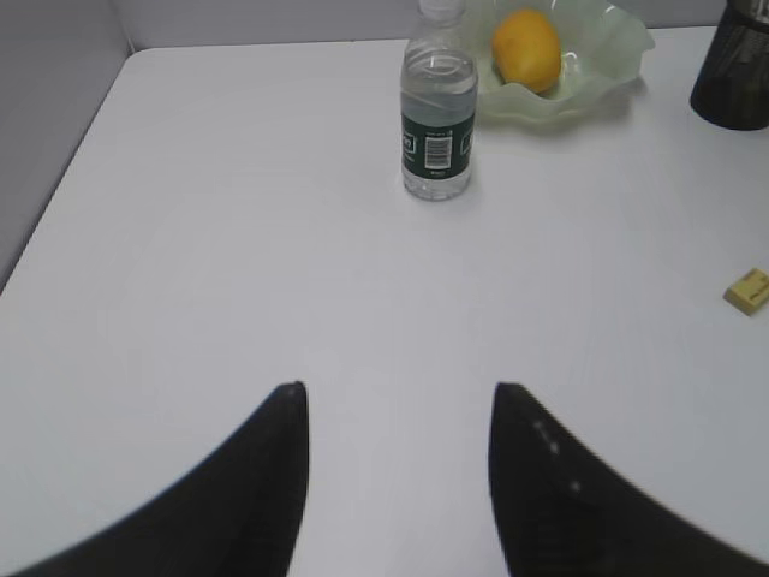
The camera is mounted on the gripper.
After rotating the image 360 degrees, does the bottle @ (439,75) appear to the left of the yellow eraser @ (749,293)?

yes

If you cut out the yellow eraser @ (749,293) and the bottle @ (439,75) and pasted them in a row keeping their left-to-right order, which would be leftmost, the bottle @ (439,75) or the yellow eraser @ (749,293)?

the bottle

